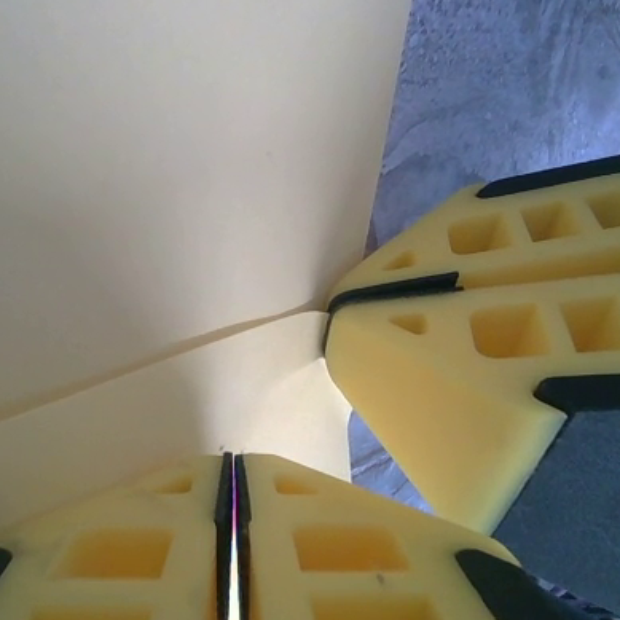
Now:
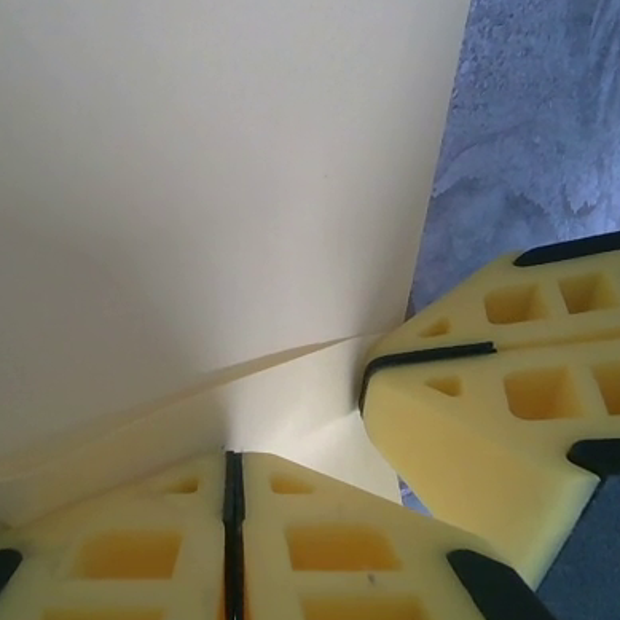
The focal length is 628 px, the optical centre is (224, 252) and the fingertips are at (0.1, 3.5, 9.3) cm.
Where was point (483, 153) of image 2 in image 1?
[434, 129]
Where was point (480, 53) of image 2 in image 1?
[429, 26]
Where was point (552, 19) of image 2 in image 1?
out of view
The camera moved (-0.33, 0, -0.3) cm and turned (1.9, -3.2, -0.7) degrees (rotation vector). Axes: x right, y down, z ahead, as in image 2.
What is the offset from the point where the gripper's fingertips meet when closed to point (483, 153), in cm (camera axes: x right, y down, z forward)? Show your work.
In image 1: (434, 129)
Lens distortion: small
Without the rotation = (434, 129) rotated by (-1.9, 3.2, 0.7) degrees = (474, 151)
Disparity in x = 474 - 483 = -9 px, too small to triangulate
Depth ~ 13.2 cm
Right of the camera = (x - centre x) * depth / focal length = (483 - 224) * 13.2 / 628 = 5.4 cm
Down from the camera = (y - centre y) * depth / focal length = (153 - 252) * 13.2 / 628 = -2.1 cm
Offset = (right, down, depth) - fingertips = (5.4, -2.1, 13.2) - (0.1, 3.5, 9.3) = (5.3, -5.6, 3.9) cm
Would the fingertips close on that exact spot? no
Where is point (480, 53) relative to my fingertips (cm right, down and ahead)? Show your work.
In image 1: (429, 26)
Lens distortion: small, but the point shifts too little to triangulate reliably
Depth ~ 11.8 cm
Right of the camera = (x - centre x) * depth / focal length = (480 - 224) * 11.8 / 628 = 4.8 cm
Down from the camera = (y - centre y) * depth / focal length = (53 - 252) * 11.8 / 628 = -3.7 cm
Offset = (right, down, depth) - fingertips = (4.8, -3.7, 11.8) - (0.1, 3.5, 9.3) = (4.7, -7.2, 2.5) cm
Would the fingertips close on that exact spot? no
